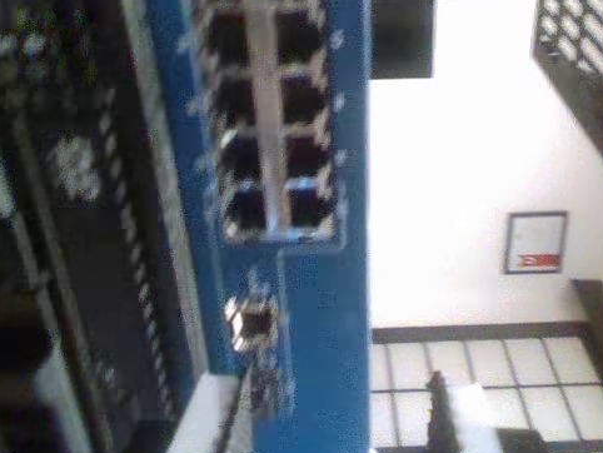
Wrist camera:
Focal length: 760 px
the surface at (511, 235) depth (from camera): 14.9 ft
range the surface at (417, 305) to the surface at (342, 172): 15.6 ft
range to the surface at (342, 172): 0.6 ft
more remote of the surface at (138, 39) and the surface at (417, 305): The surface at (417, 305)
